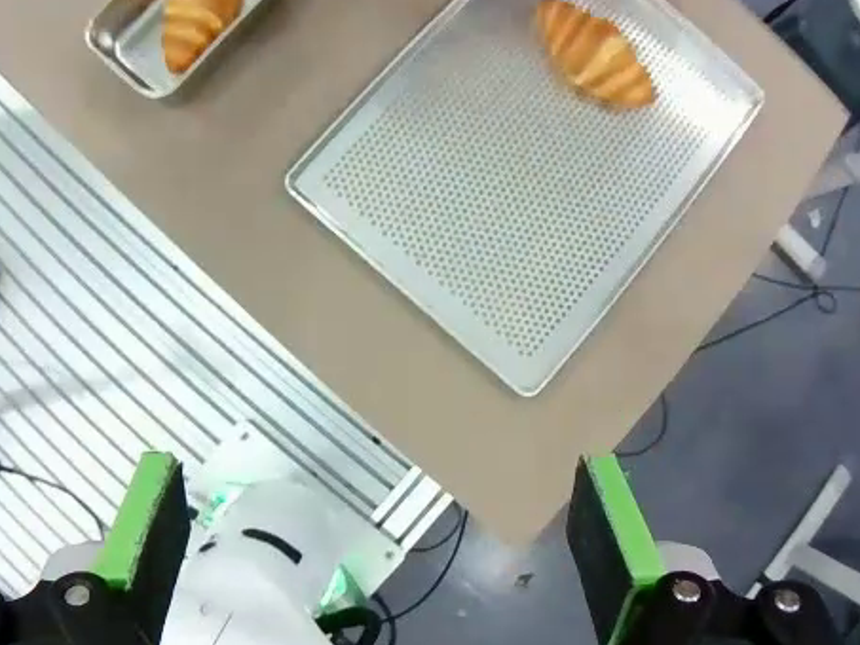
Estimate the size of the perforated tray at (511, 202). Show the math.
Physical size ≈ 31.0 cm
Opposite edges: (413, 40), (652, 251)
Apparent size = sqrt((652 - 413)^2 + (251 - 40)^2) = 319 px
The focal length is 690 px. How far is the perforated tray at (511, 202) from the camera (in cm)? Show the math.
Distance = focal length * physical size / apparent size = 690 * 31.0 / 319 = 67.1 cm
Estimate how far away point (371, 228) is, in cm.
63.5
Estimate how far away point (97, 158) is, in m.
0.648
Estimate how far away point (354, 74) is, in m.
0.650
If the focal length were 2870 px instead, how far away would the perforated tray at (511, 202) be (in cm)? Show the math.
Distance = focal length * physical size / apparent size = 2870 * 31.0 / 319 = 278.9 cm
